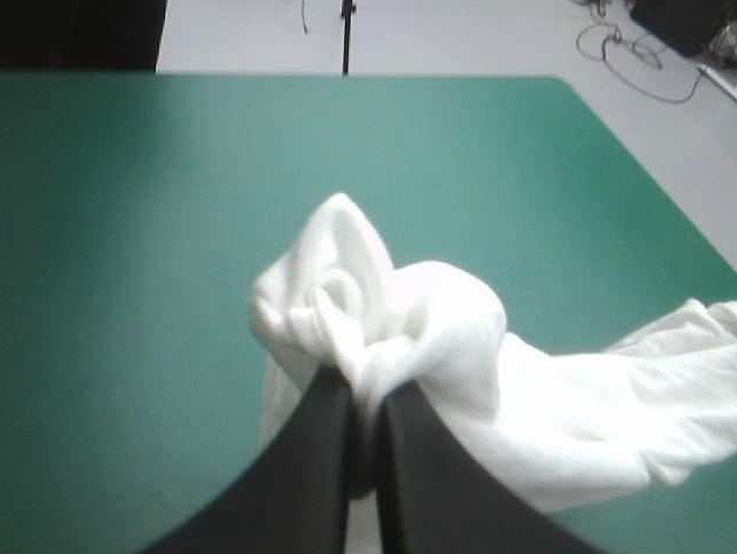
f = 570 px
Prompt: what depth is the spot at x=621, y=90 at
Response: Around 99.4 inches

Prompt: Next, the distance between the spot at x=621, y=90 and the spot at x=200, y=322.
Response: Around 98.9 inches

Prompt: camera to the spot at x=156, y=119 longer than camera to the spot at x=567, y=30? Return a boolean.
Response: False

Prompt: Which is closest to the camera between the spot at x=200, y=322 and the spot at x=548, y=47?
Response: The spot at x=200, y=322

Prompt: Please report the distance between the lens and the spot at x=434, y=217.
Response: Around 27.8 inches

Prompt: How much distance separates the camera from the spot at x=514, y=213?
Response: Around 29.5 inches

